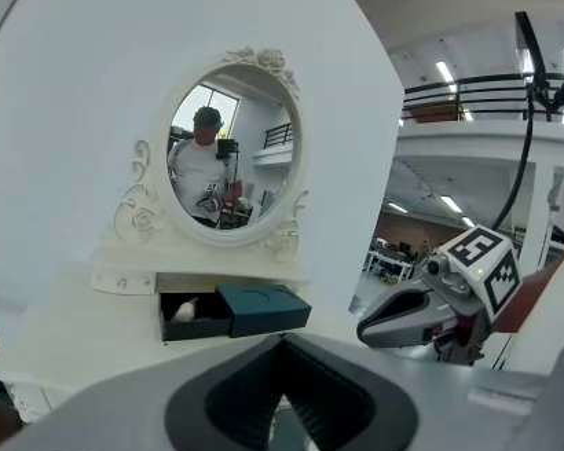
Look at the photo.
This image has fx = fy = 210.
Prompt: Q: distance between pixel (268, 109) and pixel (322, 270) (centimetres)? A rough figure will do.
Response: 78 cm

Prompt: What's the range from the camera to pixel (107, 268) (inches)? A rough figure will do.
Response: 17 in

